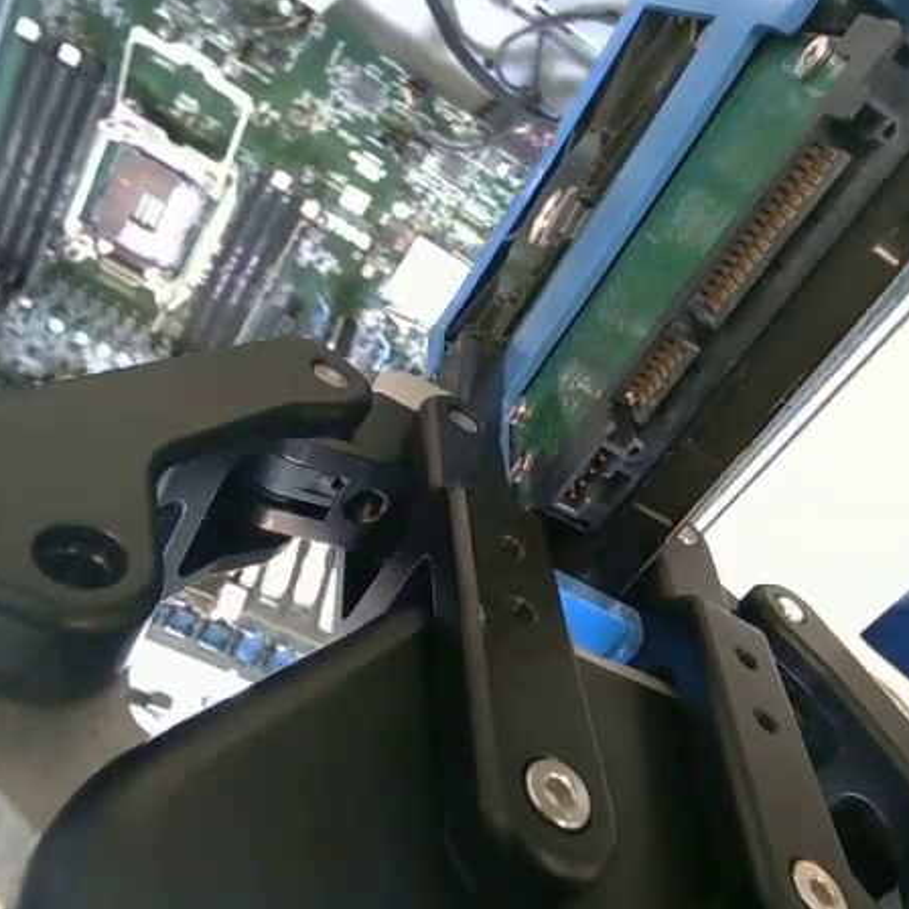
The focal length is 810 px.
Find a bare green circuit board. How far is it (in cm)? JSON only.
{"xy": [755, 132], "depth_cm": 10.5}
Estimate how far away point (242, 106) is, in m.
0.433
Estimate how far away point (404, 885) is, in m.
0.061
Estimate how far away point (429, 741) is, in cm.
7.4
